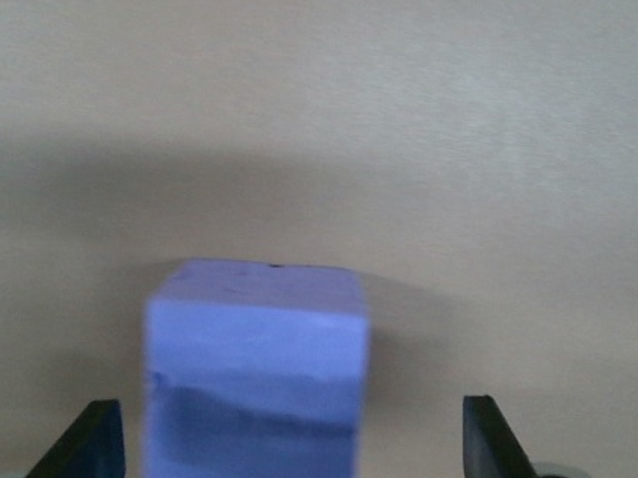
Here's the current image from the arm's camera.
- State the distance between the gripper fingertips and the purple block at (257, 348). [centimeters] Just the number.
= 2.4
